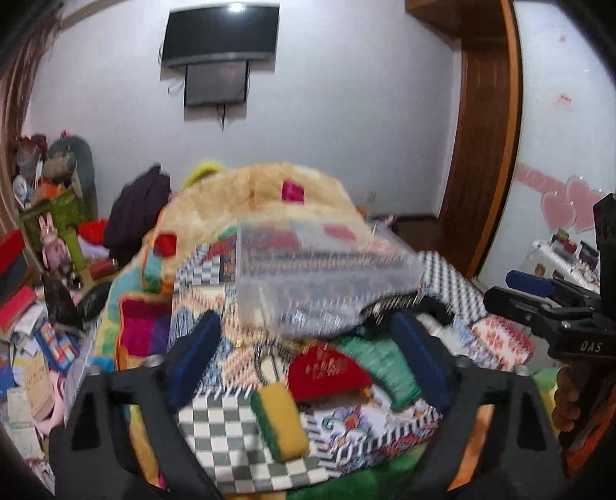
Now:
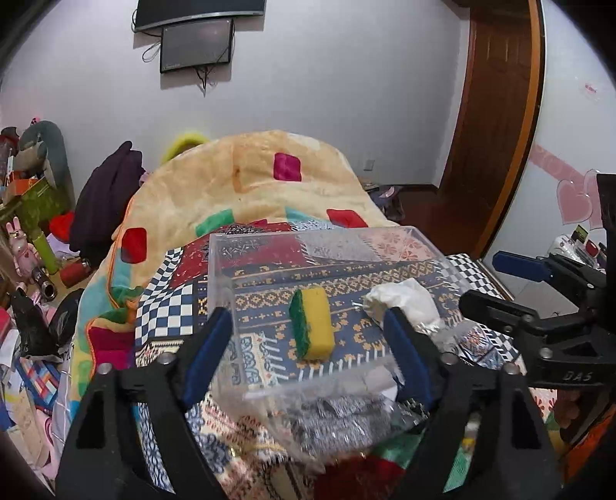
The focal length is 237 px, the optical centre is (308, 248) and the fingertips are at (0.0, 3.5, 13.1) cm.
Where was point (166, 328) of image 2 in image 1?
[200, 279]
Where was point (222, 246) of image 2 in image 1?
[243, 236]
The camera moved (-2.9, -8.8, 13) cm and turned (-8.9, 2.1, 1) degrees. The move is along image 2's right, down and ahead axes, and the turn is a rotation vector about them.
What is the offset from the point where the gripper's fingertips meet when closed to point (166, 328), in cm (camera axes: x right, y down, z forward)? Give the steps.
Same point in image 1: (200, 279)
Lens distortion: too large to triangulate
Estimated depth: about 21.1 cm
Right of the camera: about -15.2 cm
Down from the camera: about 8.6 cm
From the fingertips = (right, down, depth) - fingertips = (-15.2, 8.6, 21.1) - (0.0, 3.5, 13.1) = (-15.2, 5.1, 8.0) cm
If I closed now, would that point be between the fingertips? no
